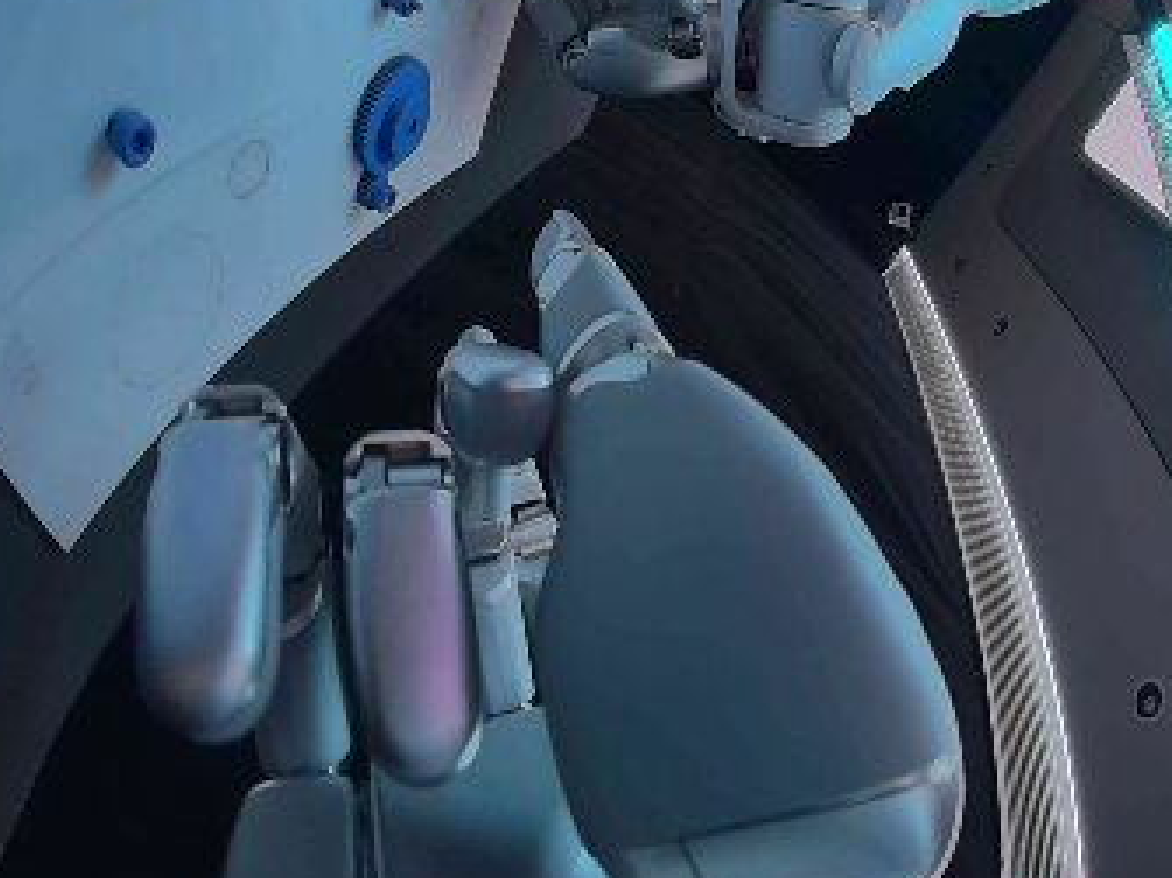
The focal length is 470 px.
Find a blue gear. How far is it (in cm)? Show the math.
Pixel: (393, 117)
Endpoints: (359, 196), (417, 61)
Span in the image = sqrt((417 - 359)^2 + (196 - 61)^2) = 147 px
Physical span ≈ 7.5 cm
Depth = focal length * physical span / span in the image = 470 * 7.5 / 147 = 24.0 cm
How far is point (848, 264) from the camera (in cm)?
273.5
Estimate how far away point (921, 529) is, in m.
1.54
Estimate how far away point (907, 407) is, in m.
2.11
